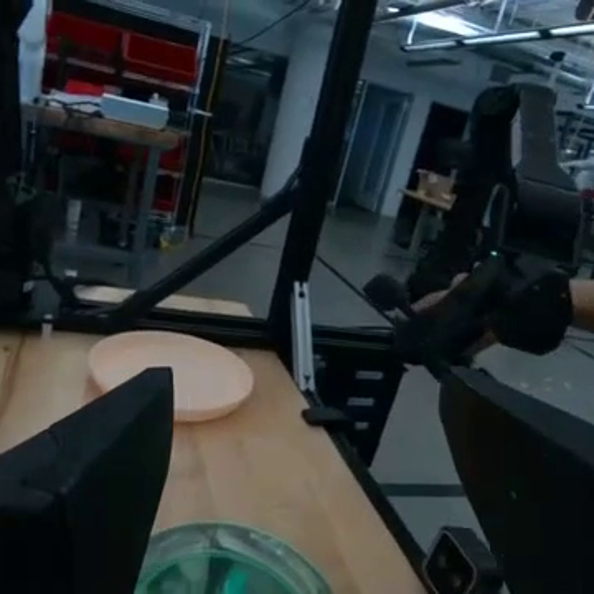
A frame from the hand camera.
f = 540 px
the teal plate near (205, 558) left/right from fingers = left 5.8 cm
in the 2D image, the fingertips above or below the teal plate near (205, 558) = above
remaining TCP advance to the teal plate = 21.1 cm
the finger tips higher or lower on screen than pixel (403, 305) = lower
